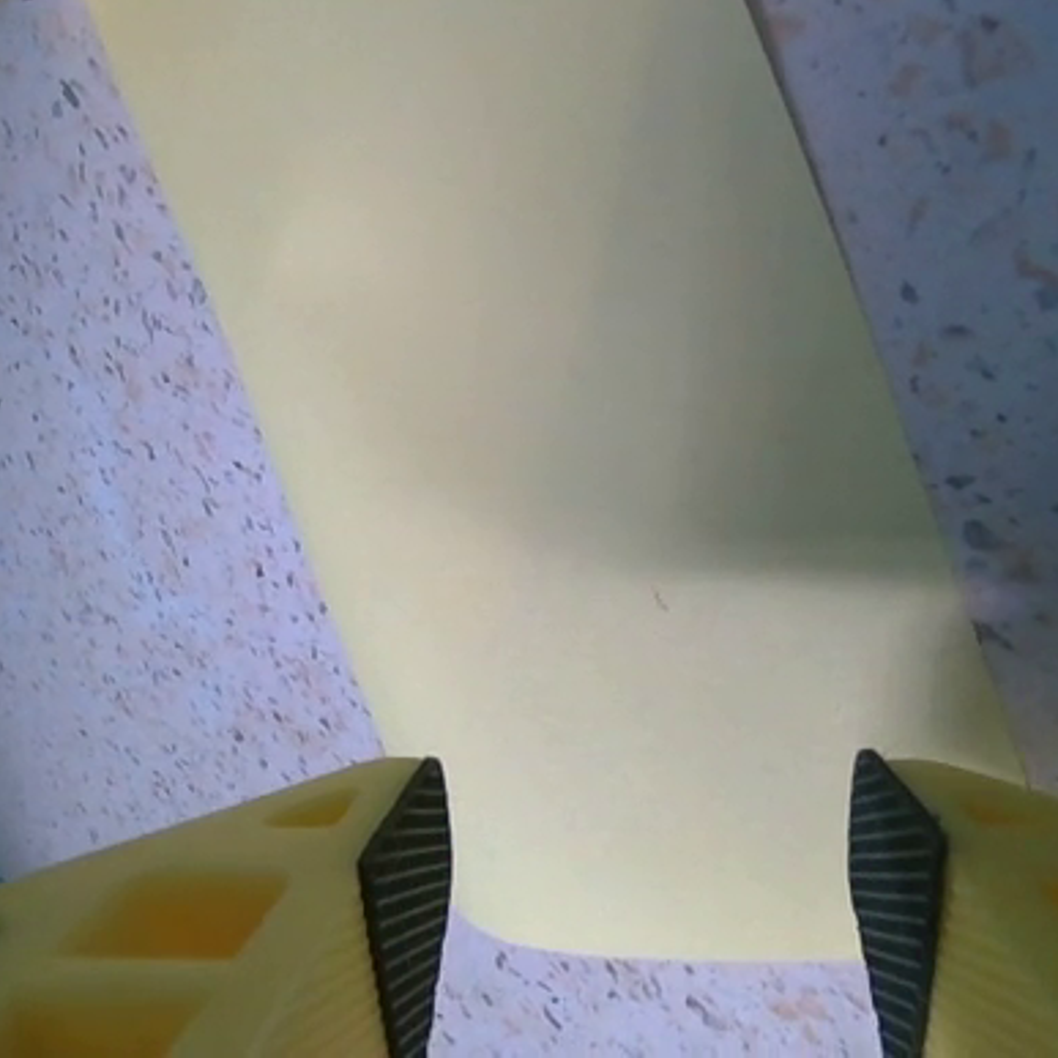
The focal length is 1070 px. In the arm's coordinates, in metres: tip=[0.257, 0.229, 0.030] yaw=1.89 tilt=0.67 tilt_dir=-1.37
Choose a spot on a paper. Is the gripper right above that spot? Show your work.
Paper: at (550, 375)
Where the gripper would land: (791, 680)
Offset right in the picture ≈ -0.031 m
Offset up in the picture ≈ 0.027 m
Picture right, in the arm's axes = (cos(yaw), sin(yaw)) = (cos(1.89), sin(1.89)) = (-0.314, 0.949)
Picture up, in the arm's axes = (-sin(yaw), cos(yaw)) = (-0.949, -0.314)
Move = offset right × picture right + offset up × picture up = -0.031 × (-0.314, 0.949) + 0.027 × (-0.949, -0.314) = (-0.016, -0.038) m
Goal = tip + move = (0.257, 0.229) + (-0.016, -0.038) = (0.241, 0.191) m
Distance to move = √((-0.016)² + (-0.038)²) = 0.041 m
Lined up (within 0.02 m)? 0.041 ≥ 0.02, so no
